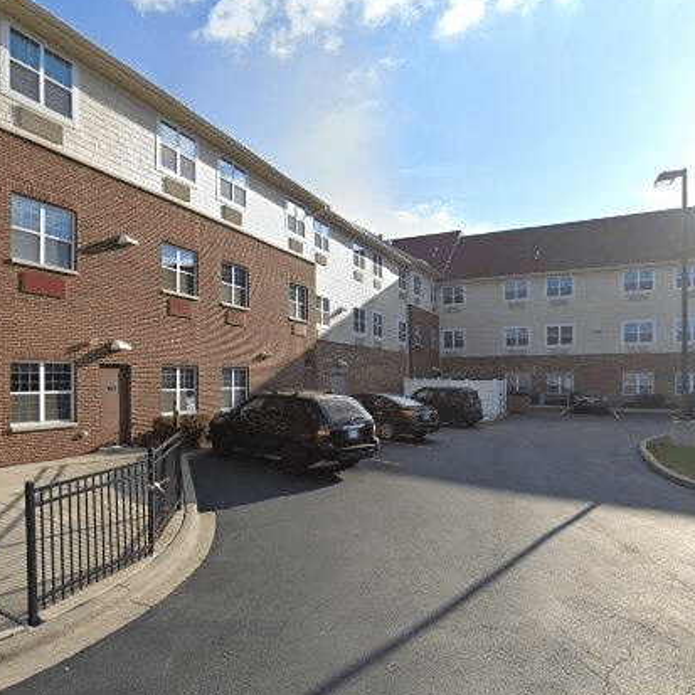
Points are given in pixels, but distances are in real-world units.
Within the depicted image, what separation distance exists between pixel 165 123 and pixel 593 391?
33056mm

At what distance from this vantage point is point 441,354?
1697 inches

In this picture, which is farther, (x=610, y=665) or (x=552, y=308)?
(x=552, y=308)

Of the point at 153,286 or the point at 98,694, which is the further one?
the point at 153,286

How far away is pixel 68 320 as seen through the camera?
11.9 m

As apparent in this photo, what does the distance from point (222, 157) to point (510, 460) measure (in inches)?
519

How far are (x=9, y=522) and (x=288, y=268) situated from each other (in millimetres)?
16741

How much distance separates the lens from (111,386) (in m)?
13.2

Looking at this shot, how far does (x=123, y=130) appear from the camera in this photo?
45.8 feet

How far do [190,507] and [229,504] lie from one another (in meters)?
0.89

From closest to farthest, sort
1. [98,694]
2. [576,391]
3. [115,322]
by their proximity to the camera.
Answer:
1. [98,694]
2. [115,322]
3. [576,391]

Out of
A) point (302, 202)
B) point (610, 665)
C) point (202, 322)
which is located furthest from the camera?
point (302, 202)

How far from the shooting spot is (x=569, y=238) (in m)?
44.1

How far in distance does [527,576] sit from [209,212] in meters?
14.7

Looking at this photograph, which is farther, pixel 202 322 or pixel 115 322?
pixel 202 322

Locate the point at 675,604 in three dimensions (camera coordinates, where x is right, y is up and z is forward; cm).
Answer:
(304, -244, 542)

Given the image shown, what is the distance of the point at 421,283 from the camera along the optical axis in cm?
4122

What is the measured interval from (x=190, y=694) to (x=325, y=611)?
165 cm

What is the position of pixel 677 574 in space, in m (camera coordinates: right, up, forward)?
(3.51, -2.48, 6.25)

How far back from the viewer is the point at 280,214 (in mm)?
21971

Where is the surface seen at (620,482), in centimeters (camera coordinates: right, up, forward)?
(551, -281, 1188)

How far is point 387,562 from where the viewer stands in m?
6.23

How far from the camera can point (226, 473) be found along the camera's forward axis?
11.3m
